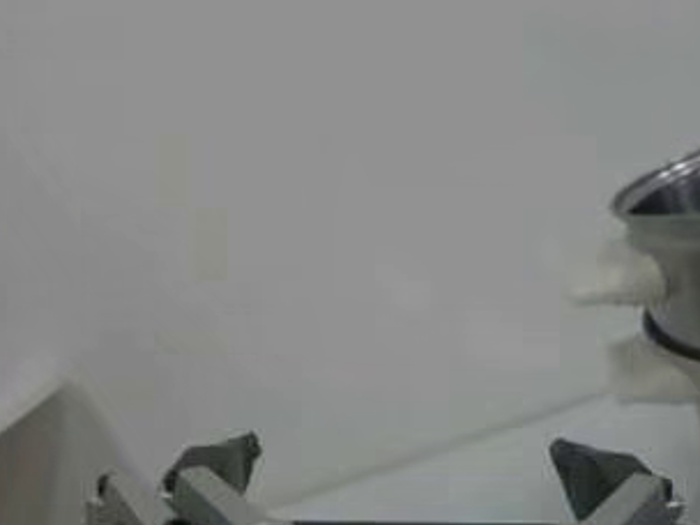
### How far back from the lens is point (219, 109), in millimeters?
Approximately 704 mm.

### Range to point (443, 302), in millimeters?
About 720 mm.

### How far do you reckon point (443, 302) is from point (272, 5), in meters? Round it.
About 0.31 m, straight-line.

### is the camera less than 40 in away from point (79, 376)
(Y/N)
Y

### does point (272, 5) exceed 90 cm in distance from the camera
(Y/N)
N

